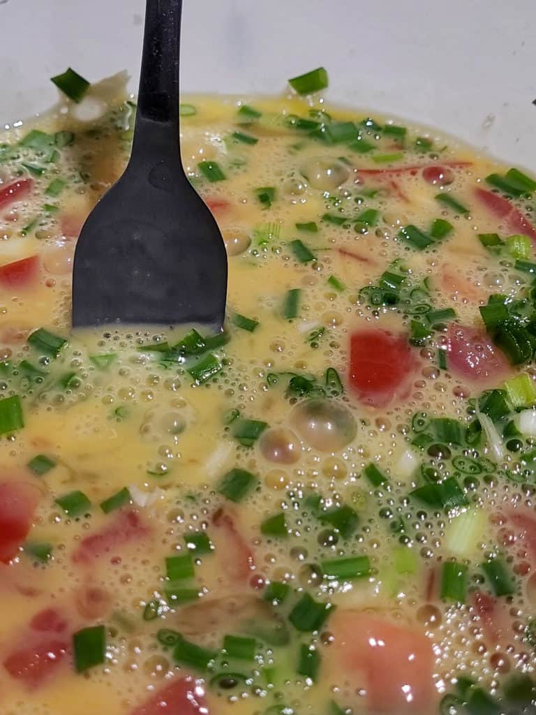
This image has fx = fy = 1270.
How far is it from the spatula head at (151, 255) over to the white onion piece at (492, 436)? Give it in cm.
Around 12.5 cm.
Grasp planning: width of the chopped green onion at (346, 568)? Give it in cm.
My estimate is 0.6 cm.
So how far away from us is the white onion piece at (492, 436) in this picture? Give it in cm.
Estimated at 40.0 cm.
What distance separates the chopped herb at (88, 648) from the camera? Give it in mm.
About 352 mm.
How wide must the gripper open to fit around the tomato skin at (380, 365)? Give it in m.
That'd be about 0.022 m.
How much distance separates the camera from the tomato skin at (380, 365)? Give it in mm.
It's 416 mm away.
